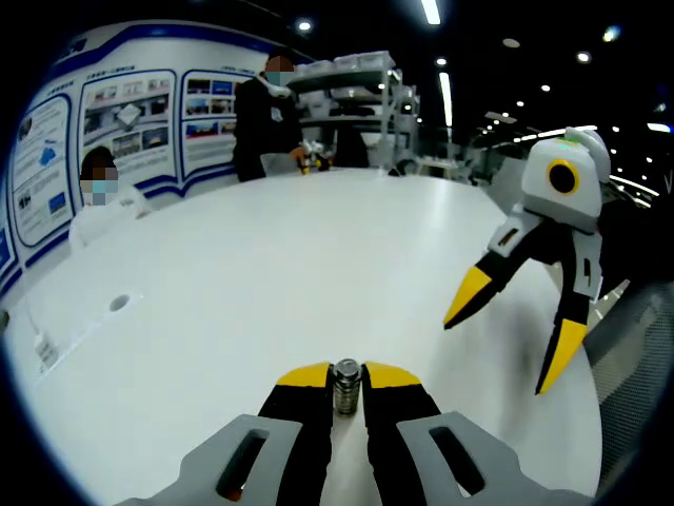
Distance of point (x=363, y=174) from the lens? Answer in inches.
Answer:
In this image, the depth of point (x=363, y=174) is roughly 49.5 in.
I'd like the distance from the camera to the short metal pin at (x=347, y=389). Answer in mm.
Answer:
The distance between the lens and the short metal pin at (x=347, y=389) is 106 mm.
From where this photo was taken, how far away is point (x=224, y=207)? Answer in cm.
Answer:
Measured from the camera, point (x=224, y=207) is 60.0 cm away.
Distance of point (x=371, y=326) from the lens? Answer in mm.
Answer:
The depth of point (x=371, y=326) is 208 mm.
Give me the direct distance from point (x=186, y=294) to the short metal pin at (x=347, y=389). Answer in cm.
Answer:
As the crow flies, point (x=186, y=294) to the short metal pin at (x=347, y=389) is 23.8 cm.
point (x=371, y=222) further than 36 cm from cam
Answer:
yep
